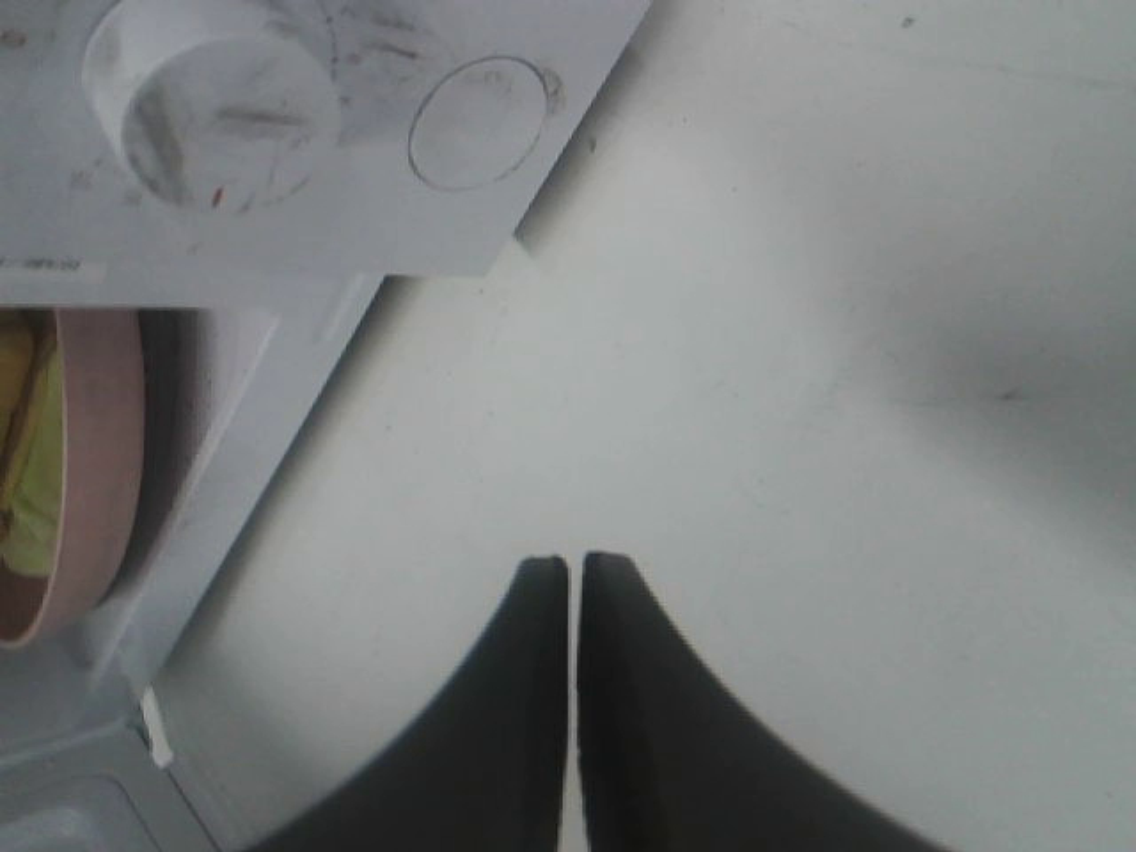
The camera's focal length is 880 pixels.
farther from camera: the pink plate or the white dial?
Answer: pink plate
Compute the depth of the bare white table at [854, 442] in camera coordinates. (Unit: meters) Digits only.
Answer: 0.194
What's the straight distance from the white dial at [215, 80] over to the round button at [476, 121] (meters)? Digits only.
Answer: 0.069
